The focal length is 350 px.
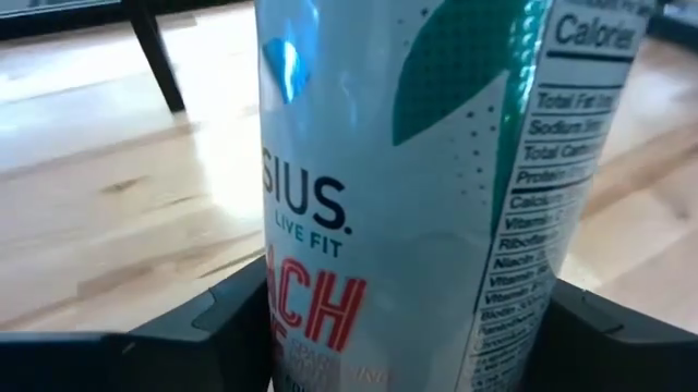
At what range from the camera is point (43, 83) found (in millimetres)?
293

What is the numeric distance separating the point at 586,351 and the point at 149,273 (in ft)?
0.59

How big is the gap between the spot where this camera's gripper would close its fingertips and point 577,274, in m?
0.12

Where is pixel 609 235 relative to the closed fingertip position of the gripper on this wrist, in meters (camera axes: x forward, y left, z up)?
(0.080, -0.130, -0.001)

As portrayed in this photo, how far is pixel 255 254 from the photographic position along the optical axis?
0.592ft

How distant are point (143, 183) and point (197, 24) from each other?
248 mm

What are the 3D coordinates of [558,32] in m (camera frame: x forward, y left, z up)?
(0.044, -0.026, 0.021)

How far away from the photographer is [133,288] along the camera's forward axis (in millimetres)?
167

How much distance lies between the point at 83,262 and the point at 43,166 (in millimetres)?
96

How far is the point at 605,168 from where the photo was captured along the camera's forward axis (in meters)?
0.23

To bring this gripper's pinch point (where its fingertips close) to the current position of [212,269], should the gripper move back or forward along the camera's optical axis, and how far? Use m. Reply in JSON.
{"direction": "forward", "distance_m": 0.065}

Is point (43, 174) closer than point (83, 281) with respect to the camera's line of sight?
No

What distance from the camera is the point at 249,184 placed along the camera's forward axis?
21.4cm

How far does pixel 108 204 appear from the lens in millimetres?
203

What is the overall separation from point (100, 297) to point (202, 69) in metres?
0.22

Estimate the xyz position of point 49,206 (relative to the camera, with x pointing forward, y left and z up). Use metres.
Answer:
(0.201, 0.174, -0.004)

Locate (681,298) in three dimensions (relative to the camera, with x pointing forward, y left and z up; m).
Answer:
(0.164, -0.155, -0.047)

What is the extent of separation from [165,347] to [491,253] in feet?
0.16

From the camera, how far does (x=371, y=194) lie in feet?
0.17

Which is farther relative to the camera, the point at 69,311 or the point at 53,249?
the point at 53,249

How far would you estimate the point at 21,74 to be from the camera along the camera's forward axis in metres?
0.30

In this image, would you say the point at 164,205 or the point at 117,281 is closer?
the point at 117,281

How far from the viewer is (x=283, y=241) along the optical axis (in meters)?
0.06

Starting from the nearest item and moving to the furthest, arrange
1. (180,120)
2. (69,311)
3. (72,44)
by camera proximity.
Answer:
(69,311)
(180,120)
(72,44)

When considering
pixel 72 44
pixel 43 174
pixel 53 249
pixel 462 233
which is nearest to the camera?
pixel 462 233

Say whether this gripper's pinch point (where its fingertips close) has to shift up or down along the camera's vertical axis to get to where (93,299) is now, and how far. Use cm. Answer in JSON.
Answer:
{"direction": "down", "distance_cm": 2.8}

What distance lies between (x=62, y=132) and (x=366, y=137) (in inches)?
11.42
